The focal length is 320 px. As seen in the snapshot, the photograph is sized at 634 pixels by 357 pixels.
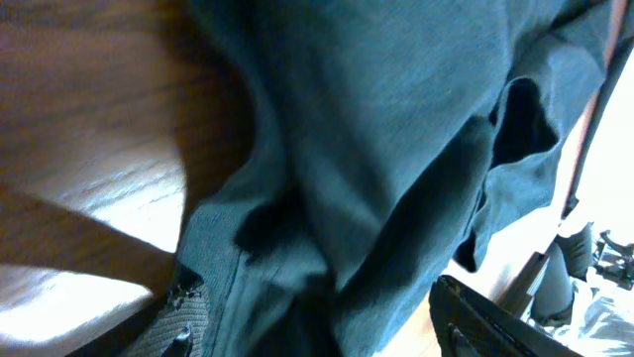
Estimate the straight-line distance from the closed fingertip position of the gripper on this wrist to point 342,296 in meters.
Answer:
0.008

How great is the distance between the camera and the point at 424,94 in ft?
0.303

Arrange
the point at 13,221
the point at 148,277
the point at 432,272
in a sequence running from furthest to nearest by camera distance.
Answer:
1. the point at 432,272
2. the point at 148,277
3. the point at 13,221

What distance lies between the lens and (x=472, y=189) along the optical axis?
11.7 centimetres

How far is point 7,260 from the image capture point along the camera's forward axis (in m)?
0.064

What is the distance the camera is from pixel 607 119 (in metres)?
0.517

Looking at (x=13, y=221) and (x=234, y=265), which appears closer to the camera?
(x=13, y=221)

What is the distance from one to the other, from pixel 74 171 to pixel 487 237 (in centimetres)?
25.0

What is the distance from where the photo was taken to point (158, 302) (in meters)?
0.074

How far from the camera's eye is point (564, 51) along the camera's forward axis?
0.657 ft

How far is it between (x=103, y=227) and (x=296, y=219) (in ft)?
0.158

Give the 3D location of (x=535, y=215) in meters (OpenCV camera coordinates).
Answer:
(0.295, 0.050, 0.436)

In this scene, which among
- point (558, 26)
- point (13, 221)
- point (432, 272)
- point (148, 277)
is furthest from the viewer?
point (558, 26)

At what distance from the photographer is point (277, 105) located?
0.081 metres

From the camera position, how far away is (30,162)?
6.2 centimetres

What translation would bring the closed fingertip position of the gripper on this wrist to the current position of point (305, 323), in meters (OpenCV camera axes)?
(-0.004, 0.014, 0.010)

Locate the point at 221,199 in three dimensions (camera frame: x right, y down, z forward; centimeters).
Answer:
(-2.7, 0.6, 8.9)

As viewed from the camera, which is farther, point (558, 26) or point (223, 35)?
point (558, 26)

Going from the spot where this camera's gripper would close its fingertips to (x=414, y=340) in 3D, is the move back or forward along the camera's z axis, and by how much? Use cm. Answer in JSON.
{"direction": "forward", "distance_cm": 15.4}

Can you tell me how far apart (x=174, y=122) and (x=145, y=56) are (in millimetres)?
16

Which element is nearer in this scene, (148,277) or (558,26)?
(148,277)

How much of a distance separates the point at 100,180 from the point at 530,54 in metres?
0.218

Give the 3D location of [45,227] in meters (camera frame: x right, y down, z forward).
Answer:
(-0.057, 0.010, 0.066)

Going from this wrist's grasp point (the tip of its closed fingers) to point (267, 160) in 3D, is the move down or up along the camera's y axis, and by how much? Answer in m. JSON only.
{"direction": "up", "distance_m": 0.039}

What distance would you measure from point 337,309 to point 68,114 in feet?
0.267

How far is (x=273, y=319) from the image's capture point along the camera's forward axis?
10.8 centimetres
